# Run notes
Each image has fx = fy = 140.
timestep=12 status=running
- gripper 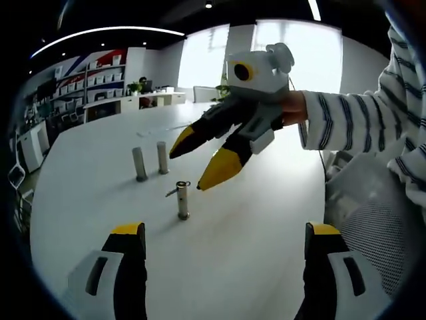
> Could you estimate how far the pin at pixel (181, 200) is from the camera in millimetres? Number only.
175
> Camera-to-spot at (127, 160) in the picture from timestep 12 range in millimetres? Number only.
300
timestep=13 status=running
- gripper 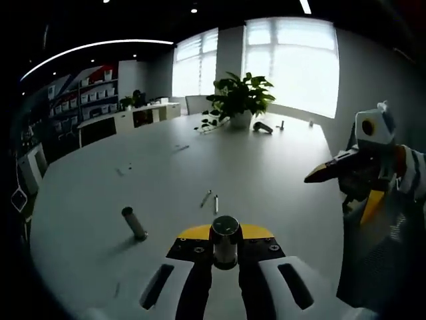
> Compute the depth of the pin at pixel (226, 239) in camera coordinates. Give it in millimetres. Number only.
96
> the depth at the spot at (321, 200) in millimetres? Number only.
290
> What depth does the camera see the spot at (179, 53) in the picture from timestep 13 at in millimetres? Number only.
3093
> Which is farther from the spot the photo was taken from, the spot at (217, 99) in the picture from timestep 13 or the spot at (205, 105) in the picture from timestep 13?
spot at (205, 105) in the picture from timestep 13
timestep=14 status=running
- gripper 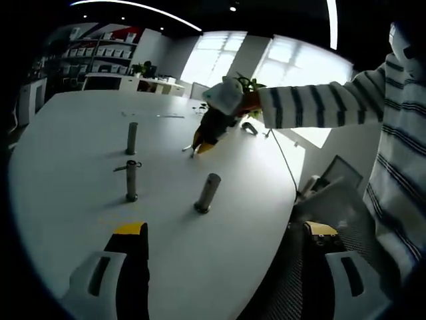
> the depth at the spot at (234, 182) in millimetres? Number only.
327
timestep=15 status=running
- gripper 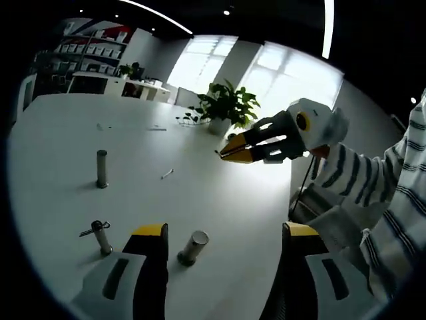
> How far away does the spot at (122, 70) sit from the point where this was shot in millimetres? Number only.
1912
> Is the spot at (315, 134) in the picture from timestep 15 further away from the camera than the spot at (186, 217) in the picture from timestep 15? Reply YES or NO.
NO
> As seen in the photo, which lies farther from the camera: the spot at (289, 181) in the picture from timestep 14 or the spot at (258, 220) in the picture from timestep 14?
spot at (289, 181) in the picture from timestep 14
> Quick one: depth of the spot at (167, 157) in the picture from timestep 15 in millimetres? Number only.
379
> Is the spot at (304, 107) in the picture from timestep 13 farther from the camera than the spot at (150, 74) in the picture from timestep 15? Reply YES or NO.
NO
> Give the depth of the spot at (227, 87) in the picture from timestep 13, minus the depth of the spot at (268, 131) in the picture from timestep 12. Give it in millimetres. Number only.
617
